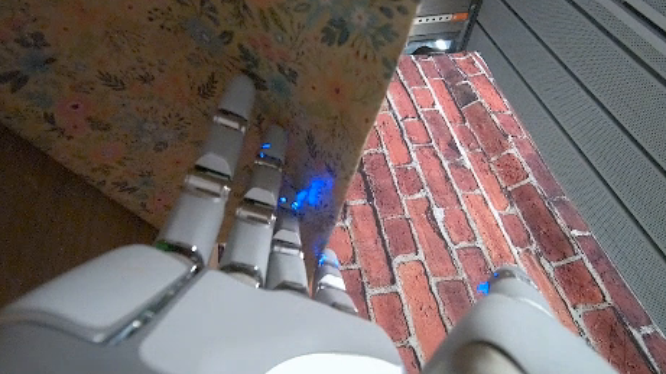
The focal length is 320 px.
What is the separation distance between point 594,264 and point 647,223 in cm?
92.0

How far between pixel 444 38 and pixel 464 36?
135 mm

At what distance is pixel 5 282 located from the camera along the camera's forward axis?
16.5 centimetres

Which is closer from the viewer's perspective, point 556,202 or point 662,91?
point 556,202

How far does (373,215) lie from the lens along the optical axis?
0.729 meters

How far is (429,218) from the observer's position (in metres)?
0.733

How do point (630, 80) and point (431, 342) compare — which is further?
point (630, 80)

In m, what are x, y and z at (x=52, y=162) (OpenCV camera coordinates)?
(-0.193, -0.015, 0.218)

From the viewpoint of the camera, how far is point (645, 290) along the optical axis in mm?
1284

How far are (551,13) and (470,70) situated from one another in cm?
91.9

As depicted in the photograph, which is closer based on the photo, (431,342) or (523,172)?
(431,342)

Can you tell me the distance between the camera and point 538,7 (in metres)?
1.716

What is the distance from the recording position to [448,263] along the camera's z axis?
66.8 centimetres

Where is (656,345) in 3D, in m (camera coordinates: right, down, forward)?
(0.579, 0.265, 0.572)

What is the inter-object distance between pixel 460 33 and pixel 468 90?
1.521 meters

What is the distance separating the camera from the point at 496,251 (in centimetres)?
69.3

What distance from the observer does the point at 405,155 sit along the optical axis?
0.850 meters

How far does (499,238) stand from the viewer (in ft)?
2.349

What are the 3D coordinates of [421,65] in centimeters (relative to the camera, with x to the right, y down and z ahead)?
(28.9, -36.4, 110.1)

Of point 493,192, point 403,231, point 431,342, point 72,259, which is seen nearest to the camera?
point 72,259

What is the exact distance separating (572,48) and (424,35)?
946mm

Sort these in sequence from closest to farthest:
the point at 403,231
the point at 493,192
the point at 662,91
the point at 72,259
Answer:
the point at 72,259
the point at 403,231
the point at 493,192
the point at 662,91
